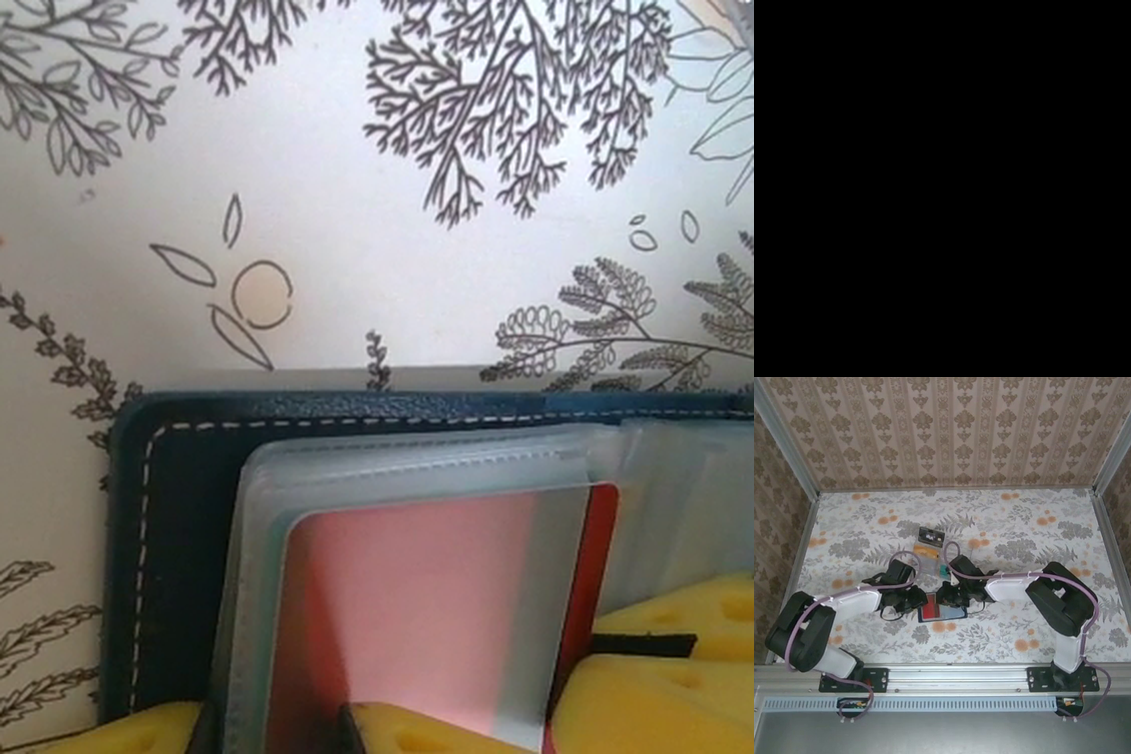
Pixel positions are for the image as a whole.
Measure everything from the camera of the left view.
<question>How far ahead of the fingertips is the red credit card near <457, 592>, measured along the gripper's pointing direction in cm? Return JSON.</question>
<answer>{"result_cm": 1.1}</answer>
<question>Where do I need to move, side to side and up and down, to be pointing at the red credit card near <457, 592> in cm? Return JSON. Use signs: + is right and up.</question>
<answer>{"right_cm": 2.3, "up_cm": 1.3}</answer>
